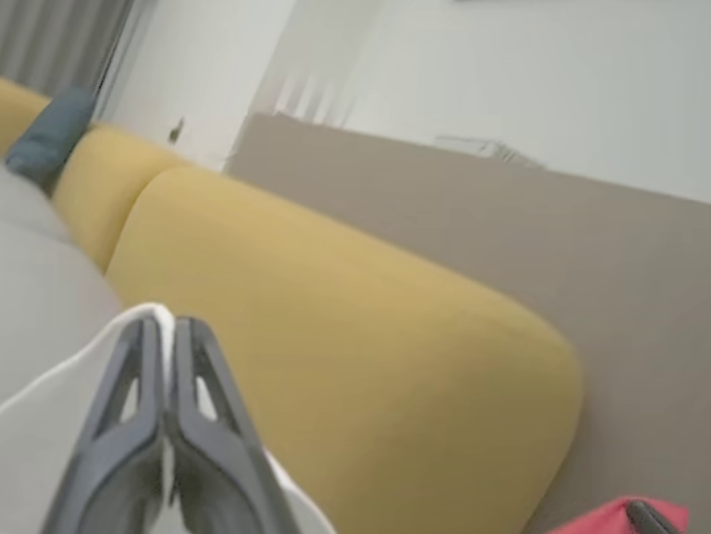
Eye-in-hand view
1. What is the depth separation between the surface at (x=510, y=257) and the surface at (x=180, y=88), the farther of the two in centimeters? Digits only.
134.1
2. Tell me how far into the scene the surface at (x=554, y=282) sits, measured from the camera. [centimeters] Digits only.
106.3
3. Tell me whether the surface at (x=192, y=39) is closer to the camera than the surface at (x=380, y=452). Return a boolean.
false
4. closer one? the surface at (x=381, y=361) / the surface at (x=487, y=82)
surface at (x=381, y=361)
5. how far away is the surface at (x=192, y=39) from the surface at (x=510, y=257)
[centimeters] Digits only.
189.3
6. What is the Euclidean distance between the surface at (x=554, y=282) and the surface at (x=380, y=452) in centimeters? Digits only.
42.3
